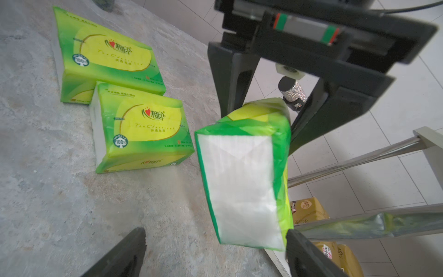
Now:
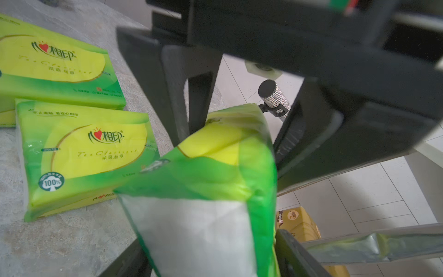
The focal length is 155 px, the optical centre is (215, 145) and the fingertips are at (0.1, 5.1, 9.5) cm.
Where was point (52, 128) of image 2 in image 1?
[119, 103]
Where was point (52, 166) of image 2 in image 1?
[120, 130]
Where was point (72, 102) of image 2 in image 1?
[130, 86]
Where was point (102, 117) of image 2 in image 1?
[151, 99]
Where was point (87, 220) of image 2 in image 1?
[134, 180]
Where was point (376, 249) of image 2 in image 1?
[382, 227]
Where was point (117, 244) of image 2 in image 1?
[155, 203]
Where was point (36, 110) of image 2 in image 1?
[110, 89]
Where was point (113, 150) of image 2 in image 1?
[158, 125]
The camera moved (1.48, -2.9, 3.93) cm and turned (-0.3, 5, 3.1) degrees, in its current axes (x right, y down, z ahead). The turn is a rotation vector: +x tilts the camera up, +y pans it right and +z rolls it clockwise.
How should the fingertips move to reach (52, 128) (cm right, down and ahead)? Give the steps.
In image 1: (119, 103)
Lens distortion: small
Without the rotation = (119, 103) rotated by (0.3, -5, -3.1) degrees = (97, 105)
Disparity in x = 97 − 52 = 45 px
Pixels from centre = 97 − 215 = -118 px
Depth = (focal length × move right − pixels from centre × move ahead) ÷ disparity = (155 × 1.48 − (-118) × 3.93) ÷ 45 = (229.4 − (-463.74)) ÷ 45 = 693.14 ÷ 45 = 15.4 cm
Right of the camera = (x − centre x) × depth ÷ focal length = (52 − 215) × 15.4 ÷ 155 = -16.2 cm
Down from the camera = (y − centre y) × depth ÷ focal length = (128 − 145) × 15.4 ÷ 155 = -1.7 cm
From the fingertips = (right, down, depth) − fingertips = (-16.2, -1.7, 15.4) − (0.1, 5.1, 9.5) = (-16.3, -6.8, 5.9) cm
Would closing now pinch that exact spot? no
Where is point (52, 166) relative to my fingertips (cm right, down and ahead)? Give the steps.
In image 1: (120, 130)
Lens distortion: small
Without the rotation = (120, 130) rotated by (0.3, -5, -3.1) degrees = (99, 134)
Disparity in x = 99 − 52 = 47 px
Pixels from centre = 99 − 215 = -116 px
Depth = (focal length × move right − pixels from centre × move ahead) ÷ disparity = (155 × 1.48 − (-116) × 3.93) ÷ 47 = (229.4 − (-455.88)) ÷ 47 = 685.28 ÷ 47 = 14.6 cm
Right of the camera ≈ -15.4 cm
Down from the camera ≈ 1.8 cm
From the fingertips = (right, down, depth) − fingertips = (-15.4, 1.8, 14.6) − (0.1, 5.1, 9.5) = (-15.5, -3.3, 5.1) cm
Would closing now pinch that exact spot? no
